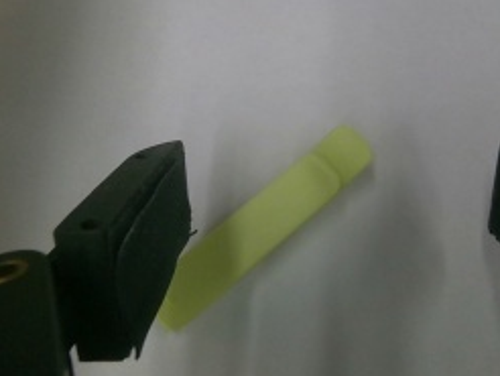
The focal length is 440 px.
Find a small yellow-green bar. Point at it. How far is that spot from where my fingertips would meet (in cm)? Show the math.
Where the fingertips would meet: at (334, 169), depth ≈ 11.4 cm
Small yellow-green bar: at (267, 226), depth ≈ 11.2 cm
Forward = object depth − fingertip depth = 11.2 − 11.4 = -0.2 cm
Right of the fingertips ≈ -1.7 cm
Down from the fingertips ≈ 1.4 cm
Straight-line distance = √(forward² + right² + down²) = √((-0.2)² + (-1.7)² + 1.4²) = 2.2 cm
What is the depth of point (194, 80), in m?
0.13
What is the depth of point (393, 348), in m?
0.11
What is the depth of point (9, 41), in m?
0.13
